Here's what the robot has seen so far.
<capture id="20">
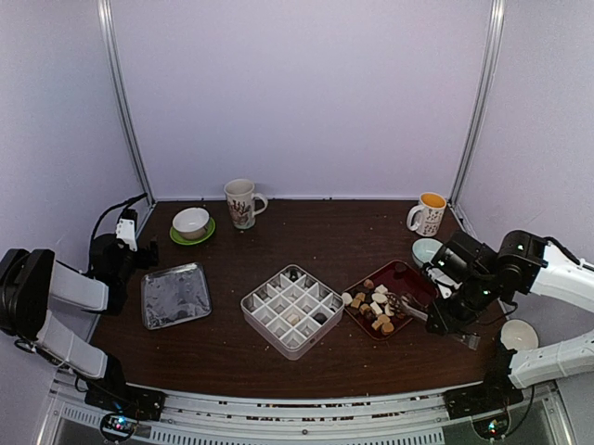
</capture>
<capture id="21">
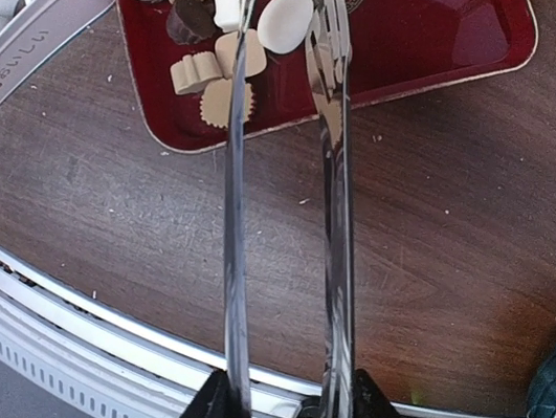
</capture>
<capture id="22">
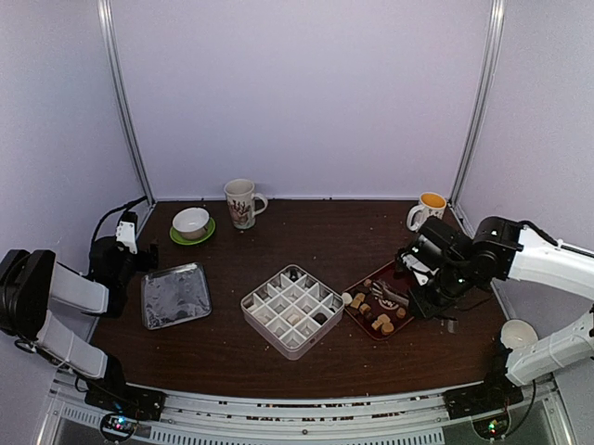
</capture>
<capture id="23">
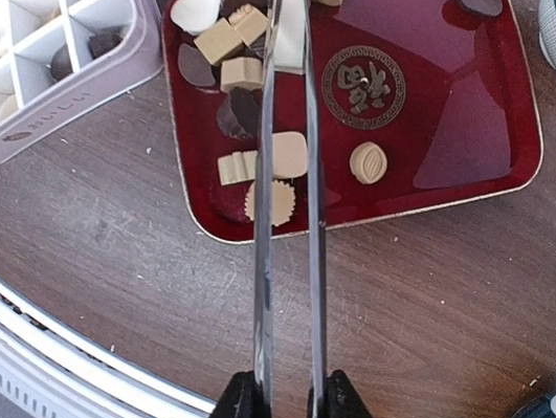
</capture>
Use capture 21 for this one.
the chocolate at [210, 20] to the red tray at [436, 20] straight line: 0.132 meters
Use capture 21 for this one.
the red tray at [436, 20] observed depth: 0.176 meters
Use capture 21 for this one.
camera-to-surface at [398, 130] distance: 0.194 meters
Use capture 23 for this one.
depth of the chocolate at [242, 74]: 0.189 meters
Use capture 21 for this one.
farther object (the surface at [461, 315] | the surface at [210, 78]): the surface at [461, 315]
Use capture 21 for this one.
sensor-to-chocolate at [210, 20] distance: 0.177 meters
